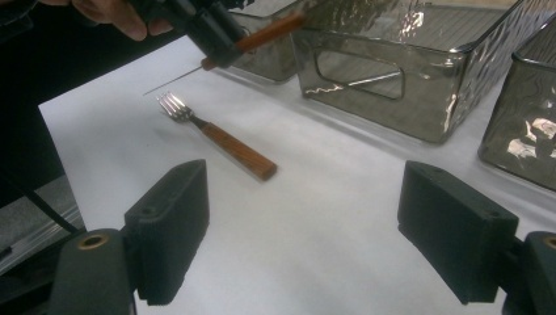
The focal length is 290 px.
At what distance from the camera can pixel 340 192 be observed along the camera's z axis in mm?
209

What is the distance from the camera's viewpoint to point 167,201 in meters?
0.069

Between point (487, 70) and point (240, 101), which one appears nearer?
point (487, 70)

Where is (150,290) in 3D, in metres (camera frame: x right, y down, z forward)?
(-0.030, 0.032, 0.068)

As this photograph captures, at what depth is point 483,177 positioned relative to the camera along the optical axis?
19.1cm

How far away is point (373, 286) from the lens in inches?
6.26

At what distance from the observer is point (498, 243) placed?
0.066 meters

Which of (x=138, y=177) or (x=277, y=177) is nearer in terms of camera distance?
(x=277, y=177)

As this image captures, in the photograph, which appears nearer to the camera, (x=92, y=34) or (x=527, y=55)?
(x=527, y=55)

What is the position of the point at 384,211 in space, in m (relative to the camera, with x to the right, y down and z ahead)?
(0.072, 0.036, 0.190)

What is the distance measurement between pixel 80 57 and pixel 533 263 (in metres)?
1.246

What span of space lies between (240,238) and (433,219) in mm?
143

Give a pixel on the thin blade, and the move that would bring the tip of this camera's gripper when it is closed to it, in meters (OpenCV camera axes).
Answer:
(172,80), offset (-0.158, -0.116, 0.293)

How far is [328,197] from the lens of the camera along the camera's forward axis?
0.208m

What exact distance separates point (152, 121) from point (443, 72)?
0.299 m

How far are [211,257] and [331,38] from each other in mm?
186

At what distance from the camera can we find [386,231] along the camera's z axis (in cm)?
18.0

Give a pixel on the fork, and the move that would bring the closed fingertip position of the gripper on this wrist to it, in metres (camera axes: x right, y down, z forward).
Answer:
(218, 142), offset (-0.064, -0.021, 0.156)

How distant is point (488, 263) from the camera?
2.66 inches
